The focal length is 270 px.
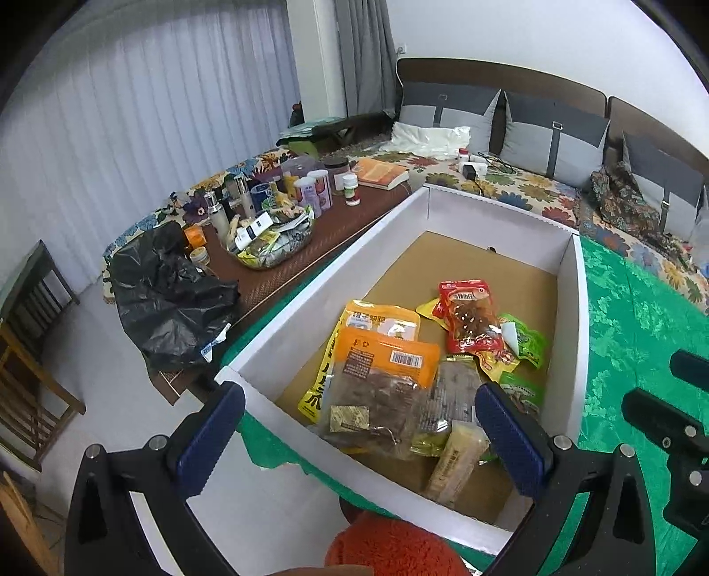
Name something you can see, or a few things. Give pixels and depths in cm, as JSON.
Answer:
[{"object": "floral-covered sofa", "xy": [509, 180], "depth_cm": 93.2}, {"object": "basket", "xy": [274, 244], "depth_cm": 69.8}, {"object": "orange packet", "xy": [381, 371], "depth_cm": 28.3}, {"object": "pale yellow bar", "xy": [456, 460], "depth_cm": 21.1}, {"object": "black plastic bag", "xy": [172, 297], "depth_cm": 51.0}, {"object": "white cardboard box", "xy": [318, 293], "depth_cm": 35.1}]

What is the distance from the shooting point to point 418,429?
9.70 inches

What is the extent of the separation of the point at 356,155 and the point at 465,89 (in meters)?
0.726

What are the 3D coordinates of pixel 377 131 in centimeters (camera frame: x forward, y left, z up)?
(148.8, -12.4, 110.4)

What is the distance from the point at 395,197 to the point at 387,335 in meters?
0.755

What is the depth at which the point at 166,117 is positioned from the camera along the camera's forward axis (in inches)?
61.55

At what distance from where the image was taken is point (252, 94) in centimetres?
204.9

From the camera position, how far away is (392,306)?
36.0 cm

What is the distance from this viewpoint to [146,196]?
6.063 feet

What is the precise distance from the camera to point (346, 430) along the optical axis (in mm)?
245

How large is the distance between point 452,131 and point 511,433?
1445 mm

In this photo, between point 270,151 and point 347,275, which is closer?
point 347,275

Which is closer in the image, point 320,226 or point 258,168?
point 320,226

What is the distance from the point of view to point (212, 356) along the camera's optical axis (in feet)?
1.506

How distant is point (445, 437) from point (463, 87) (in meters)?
1.590

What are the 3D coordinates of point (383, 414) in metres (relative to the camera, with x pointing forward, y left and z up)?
(0.250, -0.025, -0.108)

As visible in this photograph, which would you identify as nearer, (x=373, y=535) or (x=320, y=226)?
(x=373, y=535)

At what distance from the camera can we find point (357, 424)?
0.809 ft
